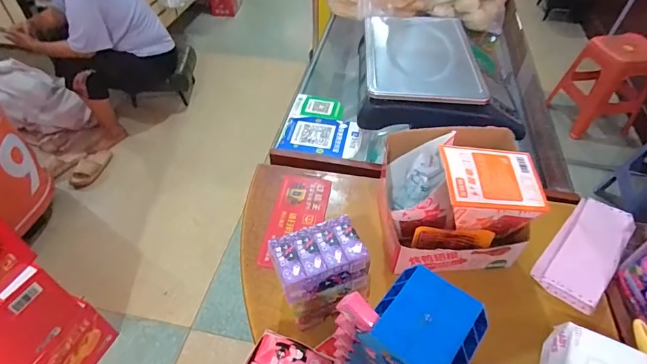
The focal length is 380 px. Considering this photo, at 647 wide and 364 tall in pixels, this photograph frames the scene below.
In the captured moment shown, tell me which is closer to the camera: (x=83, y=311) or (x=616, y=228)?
(x=616, y=228)

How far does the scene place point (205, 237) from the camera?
1722 mm

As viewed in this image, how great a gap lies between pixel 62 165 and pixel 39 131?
0.206 m

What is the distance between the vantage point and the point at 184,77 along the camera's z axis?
7.613 ft

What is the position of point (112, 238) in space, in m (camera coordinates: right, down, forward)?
(-0.946, 0.256, 1.723)

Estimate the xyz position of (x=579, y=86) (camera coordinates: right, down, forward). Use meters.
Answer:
(1.448, -0.542, 2.168)

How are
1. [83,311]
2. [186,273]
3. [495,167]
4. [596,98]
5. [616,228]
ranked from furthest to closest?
[596,98] > [186,273] > [83,311] > [616,228] > [495,167]

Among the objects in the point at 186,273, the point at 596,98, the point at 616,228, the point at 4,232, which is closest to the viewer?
the point at 616,228

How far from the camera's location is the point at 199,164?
1.939m

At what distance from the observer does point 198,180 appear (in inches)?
74.75

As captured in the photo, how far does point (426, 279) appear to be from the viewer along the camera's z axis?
362mm

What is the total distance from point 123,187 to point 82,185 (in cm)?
18.6

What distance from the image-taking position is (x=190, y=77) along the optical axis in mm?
2367

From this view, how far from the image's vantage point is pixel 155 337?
1.405 m

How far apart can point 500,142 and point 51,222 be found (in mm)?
1876

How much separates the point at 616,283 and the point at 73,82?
216.7 centimetres

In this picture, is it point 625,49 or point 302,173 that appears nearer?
point 302,173

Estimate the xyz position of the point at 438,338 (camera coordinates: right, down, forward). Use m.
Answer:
(0.098, 0.133, 0.326)

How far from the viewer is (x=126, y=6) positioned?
1866 millimetres

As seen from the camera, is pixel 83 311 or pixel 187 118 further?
pixel 187 118

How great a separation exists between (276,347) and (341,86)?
1.358 metres

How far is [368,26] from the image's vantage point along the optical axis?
932mm

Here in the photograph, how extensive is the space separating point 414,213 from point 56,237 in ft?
5.622
